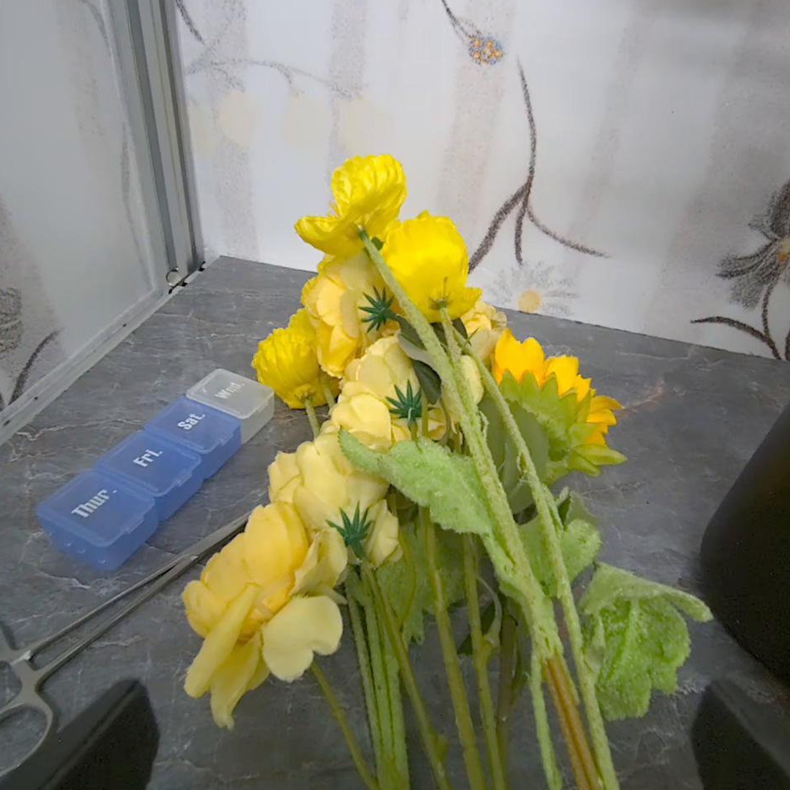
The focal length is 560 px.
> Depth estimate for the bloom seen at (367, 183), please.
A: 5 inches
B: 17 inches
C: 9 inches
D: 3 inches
C
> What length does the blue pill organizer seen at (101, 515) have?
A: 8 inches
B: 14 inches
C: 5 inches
C
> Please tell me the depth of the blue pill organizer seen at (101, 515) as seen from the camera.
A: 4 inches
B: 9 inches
B
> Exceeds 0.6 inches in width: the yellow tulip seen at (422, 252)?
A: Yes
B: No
A
